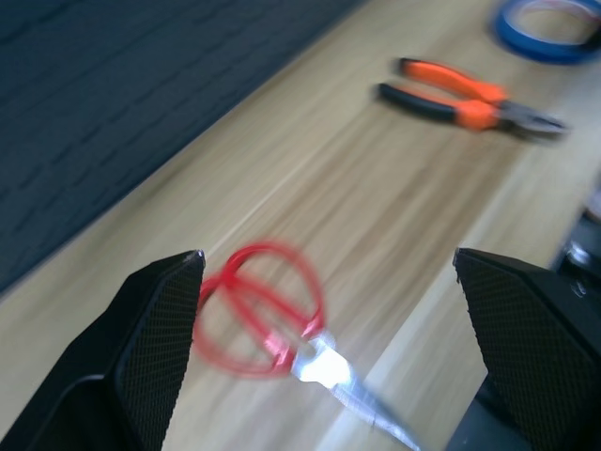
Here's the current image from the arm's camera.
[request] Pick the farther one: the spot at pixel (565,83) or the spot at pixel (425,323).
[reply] the spot at pixel (565,83)
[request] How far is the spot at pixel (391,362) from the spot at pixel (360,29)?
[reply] ~33.1 cm
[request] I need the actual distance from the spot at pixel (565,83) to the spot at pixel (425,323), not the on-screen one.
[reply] ~26.4 cm
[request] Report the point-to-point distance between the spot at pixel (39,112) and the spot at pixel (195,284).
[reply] ~20.5 cm
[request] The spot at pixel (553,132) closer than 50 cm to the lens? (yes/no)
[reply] yes
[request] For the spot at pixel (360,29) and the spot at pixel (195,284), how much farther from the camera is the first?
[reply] ~28.7 cm
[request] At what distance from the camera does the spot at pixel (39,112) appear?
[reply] ~22.6 cm
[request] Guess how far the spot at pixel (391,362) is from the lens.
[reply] ~22.4 cm
